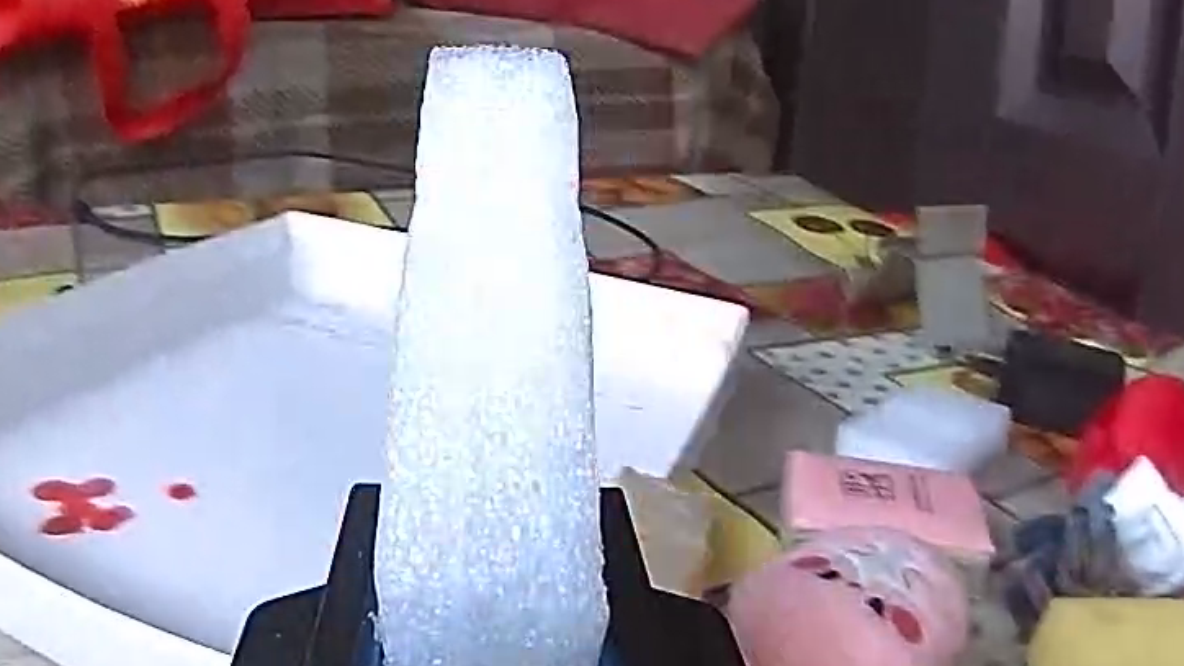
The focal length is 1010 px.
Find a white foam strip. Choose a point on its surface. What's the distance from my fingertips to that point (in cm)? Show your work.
Where the fingertips would meet: at (478, 543), depth: about 13.1 cm
White foam strip: at (493, 390), depth: about 10.3 cm
Ahead = object depth - fingertip depth = 10.3 - 13.1 = -2.8 cm
Right of the fingertips: about 0.2 cm
Down from the fingertips: about -2.4 cm
Straight-line distance = sqrt(ahead^2 + right^2 + down^2) = sqrt((-2.8)^2 + 0.2^2 + (-2.4)^2) = 3.7 cm
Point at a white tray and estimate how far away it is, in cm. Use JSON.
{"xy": [103, 437], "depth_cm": 36.1}
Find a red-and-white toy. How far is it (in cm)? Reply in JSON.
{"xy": [1165, 473], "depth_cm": 30.0}
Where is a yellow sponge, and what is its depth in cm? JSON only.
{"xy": [1130, 660], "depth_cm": 22.1}
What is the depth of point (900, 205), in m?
1.067
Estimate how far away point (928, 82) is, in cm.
102.5
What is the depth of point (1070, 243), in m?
0.866
